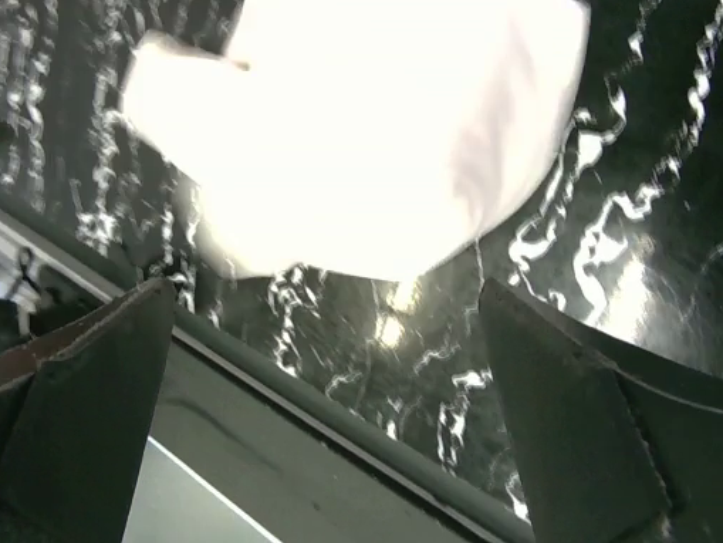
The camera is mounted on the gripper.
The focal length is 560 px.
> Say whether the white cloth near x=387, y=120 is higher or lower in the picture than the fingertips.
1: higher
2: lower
1
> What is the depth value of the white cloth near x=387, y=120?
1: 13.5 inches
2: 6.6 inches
1
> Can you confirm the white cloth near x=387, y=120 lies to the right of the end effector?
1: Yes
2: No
1
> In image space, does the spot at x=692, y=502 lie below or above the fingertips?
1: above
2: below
2
